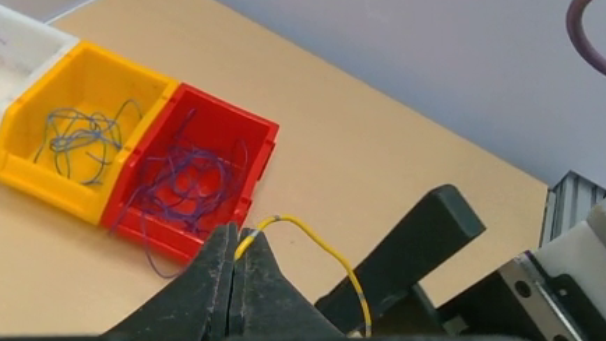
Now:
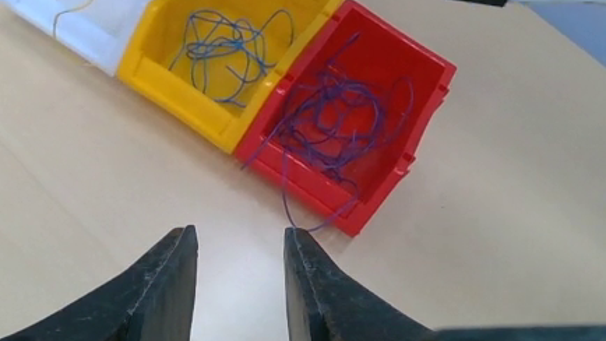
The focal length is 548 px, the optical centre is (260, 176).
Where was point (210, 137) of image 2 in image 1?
[77, 213]
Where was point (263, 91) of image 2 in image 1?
[116, 166]
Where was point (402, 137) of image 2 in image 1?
[242, 186]
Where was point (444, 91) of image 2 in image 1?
[271, 145]
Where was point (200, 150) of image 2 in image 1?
[71, 227]
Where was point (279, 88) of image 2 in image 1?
[130, 162]
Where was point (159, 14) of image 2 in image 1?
[18, 116]
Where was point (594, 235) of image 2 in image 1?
hidden
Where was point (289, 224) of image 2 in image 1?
[159, 276]
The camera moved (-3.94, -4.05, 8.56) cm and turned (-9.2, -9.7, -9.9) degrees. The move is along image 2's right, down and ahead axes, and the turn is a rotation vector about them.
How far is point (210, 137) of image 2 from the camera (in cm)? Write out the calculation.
Same point in image 1: (77, 213)
Lens distortion: small
Corrected for the turn = (77, 213) rotated by (9.2, 9.7, 9.9) degrees = (178, 102)
Disparity in y = 102 - 137 = -35 px
Pixels from centre = 102 - 176 = -74 px
Depth = (focal length * move down - pixels from centre * move ahead) / disparity = (548 * (-4.05) - (-74) * 8.56) / (-35) = (-2219.4 - (-633.44)) / (-35) = -1585.96 / (-35) = 45.3 cm
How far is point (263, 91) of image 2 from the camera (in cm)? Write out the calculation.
Same point in image 1: (116, 166)
Lens distortion: small
Corrected for the turn = (116, 166) rotated by (9.2, 9.7, 9.9) degrees = (221, 62)
Disparity in x = 221 - 263 = -42 px
Pixels from centre = 221 - 260 = -39 px
Depth = (focal length * move right - pixels from centre * move ahead) / disparity = (548 * (-3.94) - (-39) * 8.56) / (-42) = (-2159.12 - (-333.84)) / (-42) = -1825.28 / (-42) = 43.5 cm
